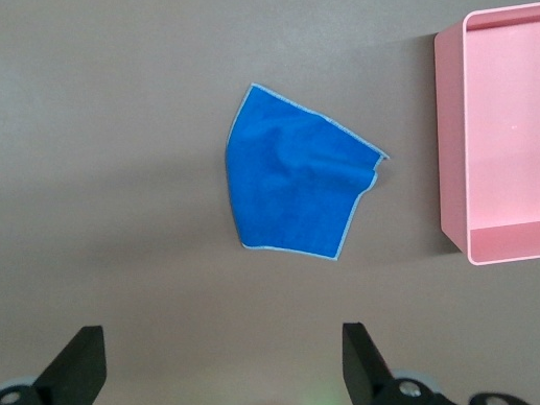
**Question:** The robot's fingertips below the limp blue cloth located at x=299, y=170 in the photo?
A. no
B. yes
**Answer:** B

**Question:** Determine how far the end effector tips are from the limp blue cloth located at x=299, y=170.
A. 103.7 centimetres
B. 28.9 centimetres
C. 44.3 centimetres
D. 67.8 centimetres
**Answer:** C

